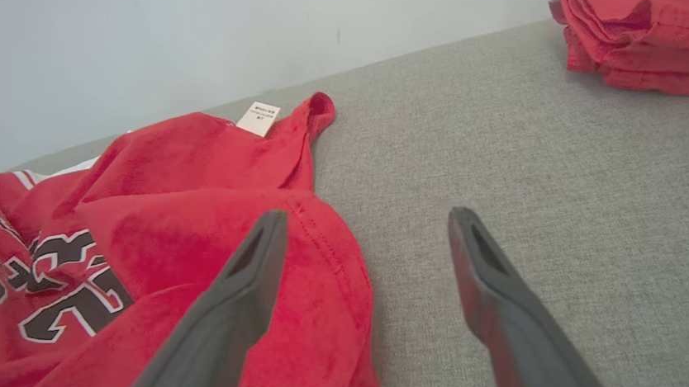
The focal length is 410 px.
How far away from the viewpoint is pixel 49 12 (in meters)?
0.649

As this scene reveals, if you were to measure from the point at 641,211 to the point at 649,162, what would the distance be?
3.5cm

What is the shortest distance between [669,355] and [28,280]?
331 mm

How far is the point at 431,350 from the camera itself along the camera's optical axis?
0.157 meters

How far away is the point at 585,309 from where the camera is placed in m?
0.148

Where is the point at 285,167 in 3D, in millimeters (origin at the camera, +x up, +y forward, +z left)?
(18, 276, 39)

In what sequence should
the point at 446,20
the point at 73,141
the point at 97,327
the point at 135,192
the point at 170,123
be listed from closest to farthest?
1. the point at 97,327
2. the point at 135,192
3. the point at 170,123
4. the point at 446,20
5. the point at 73,141

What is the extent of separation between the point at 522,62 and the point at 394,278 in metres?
0.222

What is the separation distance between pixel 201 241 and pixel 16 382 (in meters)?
0.106

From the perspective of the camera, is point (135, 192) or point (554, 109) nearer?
point (554, 109)

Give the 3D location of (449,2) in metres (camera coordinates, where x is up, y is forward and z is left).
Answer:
(0.256, 0.541, -0.140)

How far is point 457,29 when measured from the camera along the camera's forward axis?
1.830ft

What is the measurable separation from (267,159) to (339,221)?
0.127m

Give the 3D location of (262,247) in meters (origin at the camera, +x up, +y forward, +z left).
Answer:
(-0.013, 0.096, 0.019)

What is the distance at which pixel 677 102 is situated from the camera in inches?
8.38

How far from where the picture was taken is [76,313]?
0.243 metres

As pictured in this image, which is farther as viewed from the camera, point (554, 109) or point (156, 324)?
point (554, 109)

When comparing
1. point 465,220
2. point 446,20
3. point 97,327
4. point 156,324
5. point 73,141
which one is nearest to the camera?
point 465,220

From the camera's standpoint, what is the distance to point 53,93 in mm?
728

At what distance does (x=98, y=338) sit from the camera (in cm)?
18.6

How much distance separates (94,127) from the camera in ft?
2.469

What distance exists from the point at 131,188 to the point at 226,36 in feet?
1.381

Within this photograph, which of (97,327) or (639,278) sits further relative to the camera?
(97,327)
